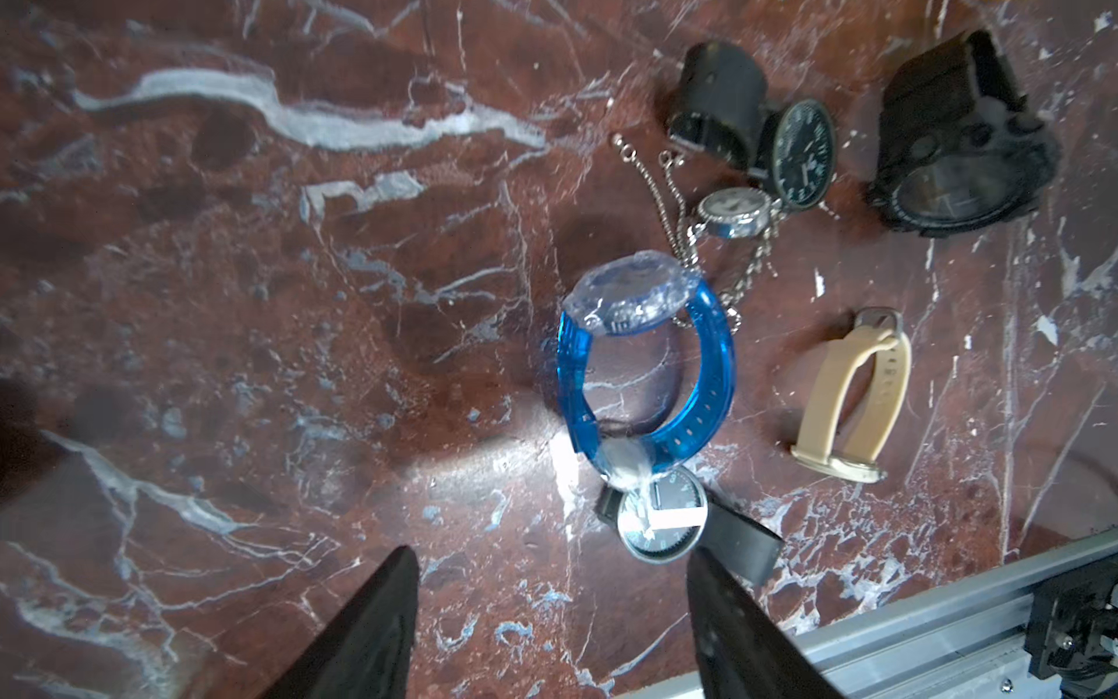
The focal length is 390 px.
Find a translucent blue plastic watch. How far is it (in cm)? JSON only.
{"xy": [630, 295], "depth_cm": 11.8}
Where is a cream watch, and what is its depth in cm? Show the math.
Pixel: (879, 336)
Edge pixels: (835, 475), (875, 307)
Size in the image = √((875 − 835)² + (475 − 307)²) = 173 px
Real size ≈ 8.2 cm
Distance = focal length × real size / size in the image = 390 × 8.2 / 173 = 18.5 cm
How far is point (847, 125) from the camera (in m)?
0.18
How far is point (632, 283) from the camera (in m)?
0.12
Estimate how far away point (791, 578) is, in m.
0.21
